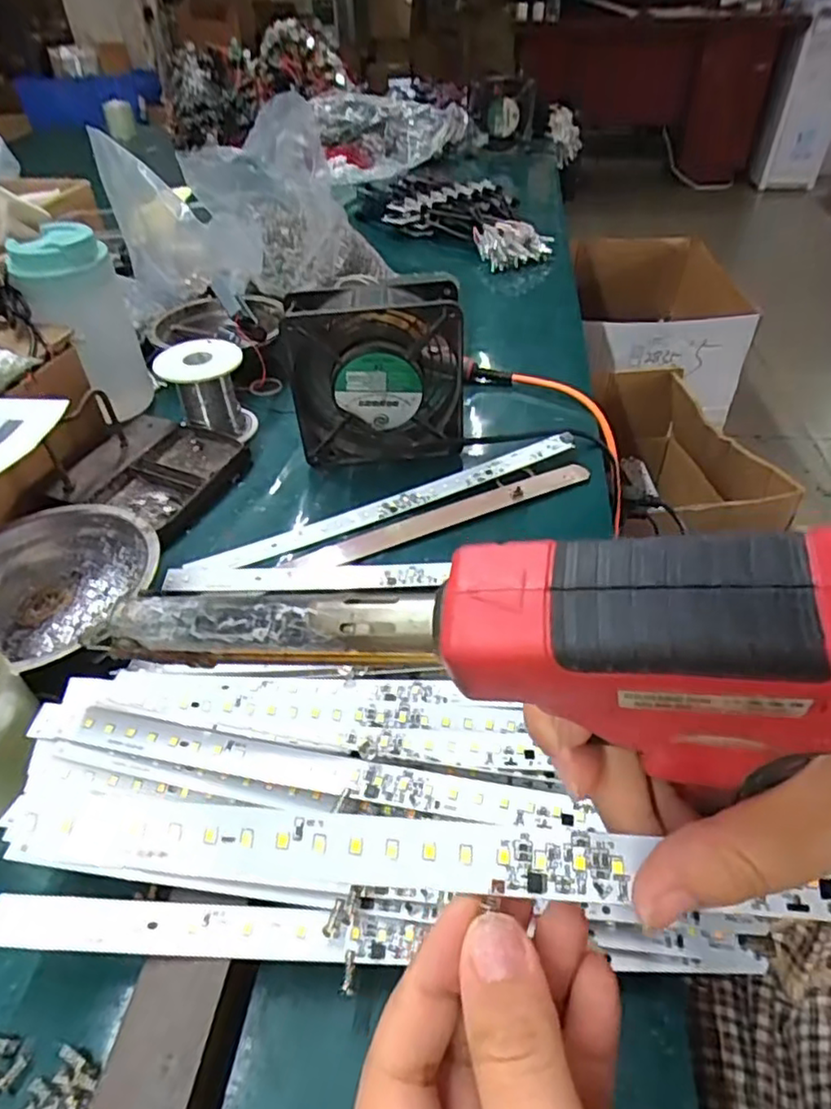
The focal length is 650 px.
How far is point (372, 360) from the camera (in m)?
0.442
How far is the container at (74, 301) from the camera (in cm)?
52.0
